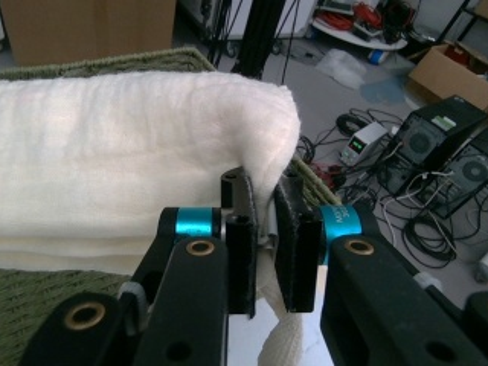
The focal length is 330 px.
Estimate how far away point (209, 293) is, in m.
0.055
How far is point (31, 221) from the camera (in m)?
0.136
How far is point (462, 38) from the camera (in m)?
2.459
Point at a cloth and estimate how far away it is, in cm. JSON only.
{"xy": [48, 163], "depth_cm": 13.8}
